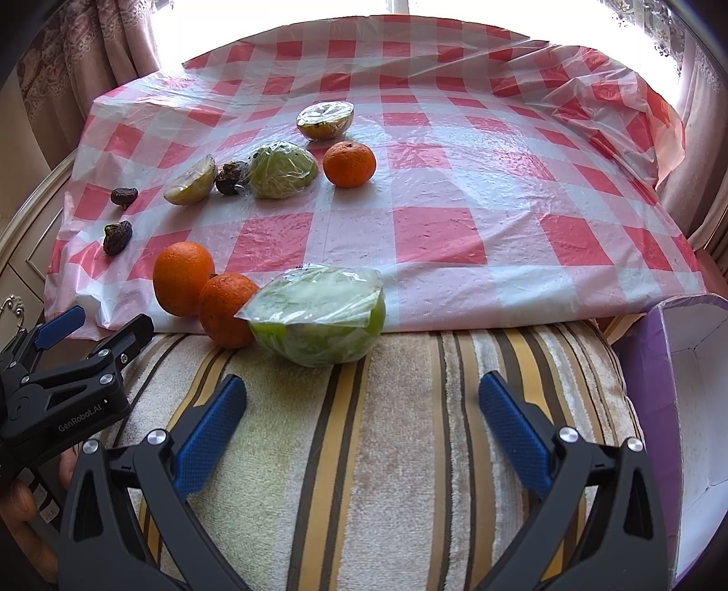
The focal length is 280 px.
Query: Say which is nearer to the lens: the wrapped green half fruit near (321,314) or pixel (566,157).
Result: wrapped green half fruit near (321,314)
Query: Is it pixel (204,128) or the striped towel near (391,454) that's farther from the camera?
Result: pixel (204,128)
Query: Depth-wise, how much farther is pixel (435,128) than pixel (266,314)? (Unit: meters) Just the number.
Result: 0.172
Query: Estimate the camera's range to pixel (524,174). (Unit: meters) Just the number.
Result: 0.215
